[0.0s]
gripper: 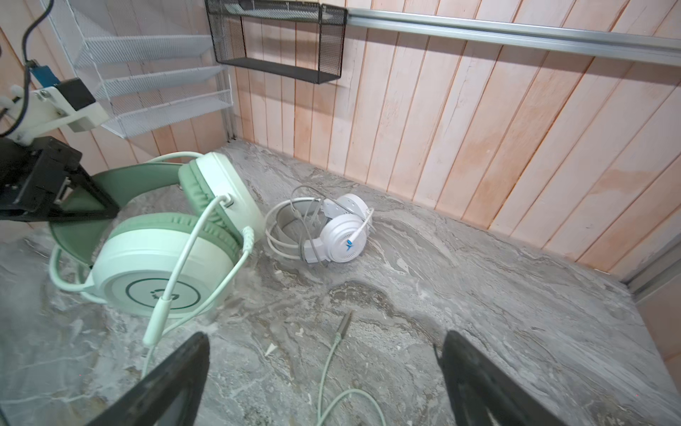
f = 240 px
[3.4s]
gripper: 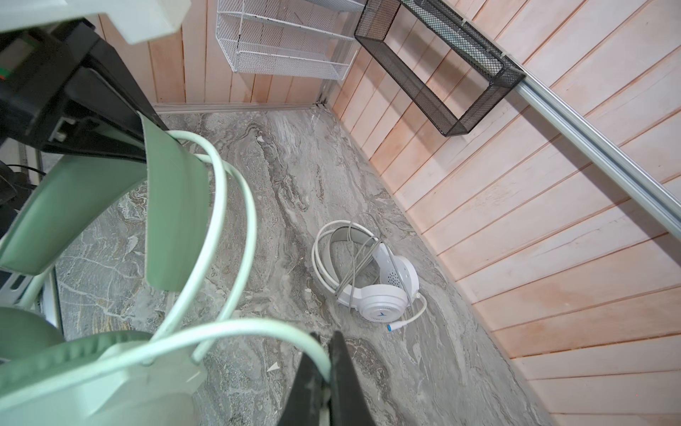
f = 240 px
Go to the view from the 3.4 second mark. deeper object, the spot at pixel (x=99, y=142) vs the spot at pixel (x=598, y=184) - The spot at pixel (x=598, y=184).
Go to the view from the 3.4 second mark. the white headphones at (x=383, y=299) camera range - 41.4 cm.
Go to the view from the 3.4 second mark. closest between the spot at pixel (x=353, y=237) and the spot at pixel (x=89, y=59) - The spot at pixel (x=89, y=59).
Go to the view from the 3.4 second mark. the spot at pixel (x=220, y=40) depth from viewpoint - 54.0 cm.
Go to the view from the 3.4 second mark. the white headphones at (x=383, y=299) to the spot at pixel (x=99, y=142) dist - 40.7 cm.
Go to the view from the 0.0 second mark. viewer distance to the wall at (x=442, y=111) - 56.5 cm.
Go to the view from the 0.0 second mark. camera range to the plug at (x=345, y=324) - 38.9 cm.
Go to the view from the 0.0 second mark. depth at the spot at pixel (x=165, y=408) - 6.6 cm.
